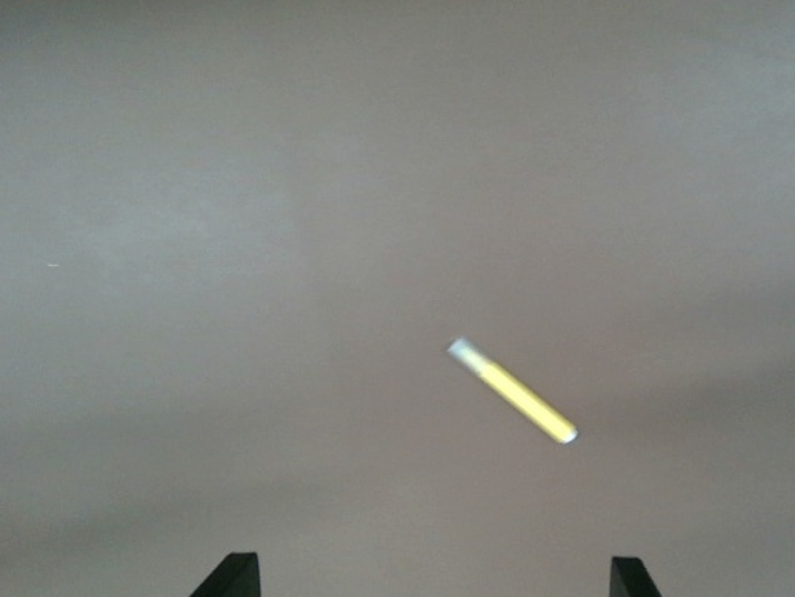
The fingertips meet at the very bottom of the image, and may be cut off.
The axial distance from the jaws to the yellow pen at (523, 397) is 35 centimeters.
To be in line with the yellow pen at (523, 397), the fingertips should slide 5 centimeters right.
